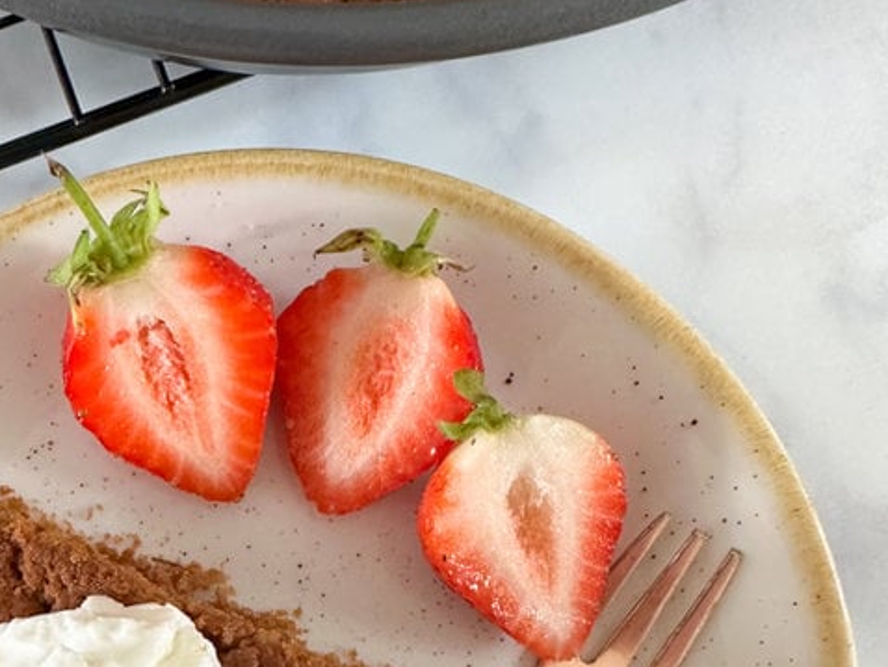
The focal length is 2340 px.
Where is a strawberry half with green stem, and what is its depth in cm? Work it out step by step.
Location: (166, 350)
Endpoints: (58, 164), (233, 498)
Span in the image = √((233 − 58)² + (498 − 164)²) = 377 px
Actual span ≈ 5.5 cm
Depth = focal length × actual span ÷ span in the image = 2340 × 5.5 ÷ 377 = 34.1 cm
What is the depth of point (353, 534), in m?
0.356
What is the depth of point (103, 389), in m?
0.344
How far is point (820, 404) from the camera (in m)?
0.372
